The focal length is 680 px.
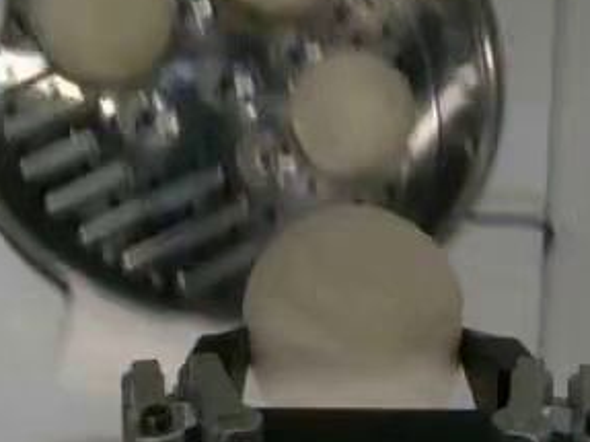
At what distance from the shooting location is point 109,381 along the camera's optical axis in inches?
19.19

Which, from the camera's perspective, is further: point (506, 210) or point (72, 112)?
point (506, 210)

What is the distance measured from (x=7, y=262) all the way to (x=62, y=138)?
0.522 ft

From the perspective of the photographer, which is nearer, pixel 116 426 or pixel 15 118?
pixel 15 118

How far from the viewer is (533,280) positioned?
0.598m

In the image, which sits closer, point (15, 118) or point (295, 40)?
point (15, 118)

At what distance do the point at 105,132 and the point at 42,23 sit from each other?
65 millimetres

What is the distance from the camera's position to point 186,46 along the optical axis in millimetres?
398

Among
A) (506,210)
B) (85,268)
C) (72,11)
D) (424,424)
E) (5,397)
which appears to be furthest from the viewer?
(506,210)

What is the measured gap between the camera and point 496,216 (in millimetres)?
602

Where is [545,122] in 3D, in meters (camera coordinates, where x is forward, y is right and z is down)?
(0.640, 0.244, -0.096)

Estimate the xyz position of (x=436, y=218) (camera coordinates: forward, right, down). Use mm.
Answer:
(350, 74, -1)

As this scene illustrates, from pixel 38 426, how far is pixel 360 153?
0.290 metres

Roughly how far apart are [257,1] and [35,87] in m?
0.137

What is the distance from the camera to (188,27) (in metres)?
0.401

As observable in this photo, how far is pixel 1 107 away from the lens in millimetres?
364

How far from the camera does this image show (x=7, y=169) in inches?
14.05

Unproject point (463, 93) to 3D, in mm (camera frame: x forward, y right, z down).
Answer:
(374, 96, -72)

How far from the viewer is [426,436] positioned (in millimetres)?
156

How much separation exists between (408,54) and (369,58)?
0.144 ft

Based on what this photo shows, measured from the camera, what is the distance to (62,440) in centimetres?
47.1

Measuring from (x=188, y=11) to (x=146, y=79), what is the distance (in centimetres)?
5.2

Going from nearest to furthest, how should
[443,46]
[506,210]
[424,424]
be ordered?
[424,424]
[443,46]
[506,210]
